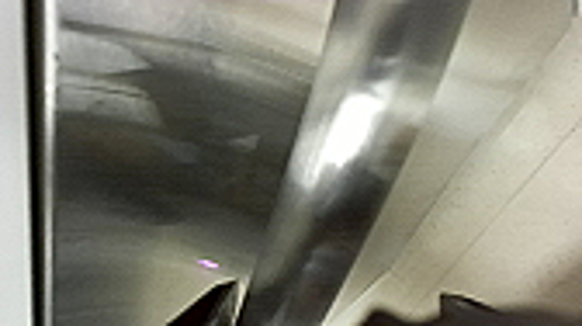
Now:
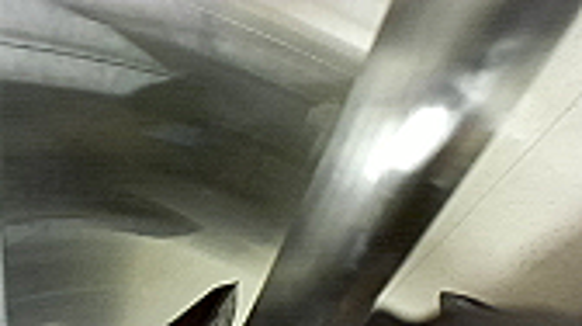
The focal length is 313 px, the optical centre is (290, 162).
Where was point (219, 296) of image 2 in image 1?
on the gripper
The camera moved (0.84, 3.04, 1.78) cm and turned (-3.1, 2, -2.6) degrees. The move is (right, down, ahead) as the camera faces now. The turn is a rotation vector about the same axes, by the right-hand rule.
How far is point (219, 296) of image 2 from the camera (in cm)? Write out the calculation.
Same point in image 1: it moves with the camera, so can't triangulate
Depth by eye ≈ 10.9 cm
